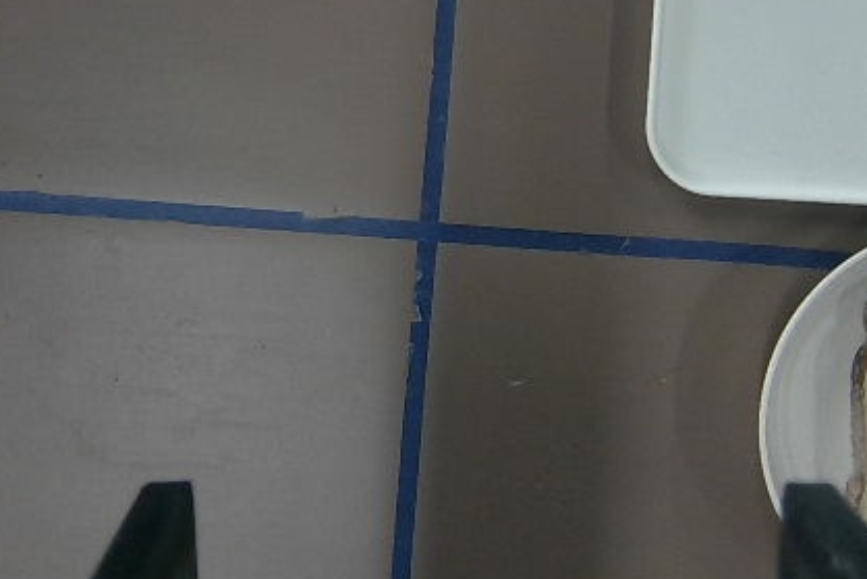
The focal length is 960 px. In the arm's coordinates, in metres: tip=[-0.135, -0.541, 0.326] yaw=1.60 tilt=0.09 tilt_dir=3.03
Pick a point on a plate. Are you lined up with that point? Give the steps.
Plate: pixel (807, 380)
Spot straight below the gripper: (424, 263)
Gap right in the picture ~ 0.194 m
Gap up in the picture ~ -0.062 m
Picture right, in the arm's axes = (cos(yaw), sin(yaw)) = (cos(1.60), sin(1.60)) = (-0.029, 1.000)
Picture up, in the arm's axes = (-sin(yaw), cos(yaw)) = (-1.000, -0.029)
Move = gap right * picture right + gap up * picture up = 0.194 * (-0.029, 1.000) + (-0.062) * (-1.000, -0.029) = (0.056, 0.196) m
Goal = tip + move = (-0.135, -0.541) + (0.056, 0.196) = (-0.079, -0.345) m
Distance to move = sqrt(0.056**2 + 0.196**2) = 0.204 m
Lined up (within 0.02 m)? 0.204 >= 0.02, so no
